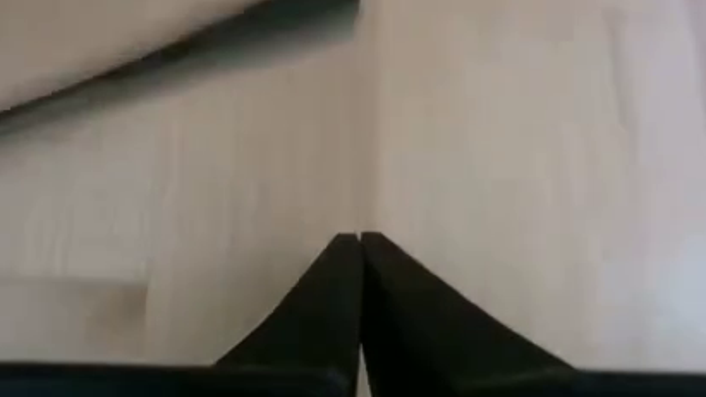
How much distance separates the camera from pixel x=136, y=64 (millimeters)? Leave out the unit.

118

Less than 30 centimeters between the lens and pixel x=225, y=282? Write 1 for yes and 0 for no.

1

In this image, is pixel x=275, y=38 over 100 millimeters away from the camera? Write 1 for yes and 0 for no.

1

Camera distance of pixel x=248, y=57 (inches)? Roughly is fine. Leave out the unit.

5

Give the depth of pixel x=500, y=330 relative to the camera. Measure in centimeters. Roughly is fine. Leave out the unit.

7

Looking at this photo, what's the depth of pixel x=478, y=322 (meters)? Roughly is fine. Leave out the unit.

0.07

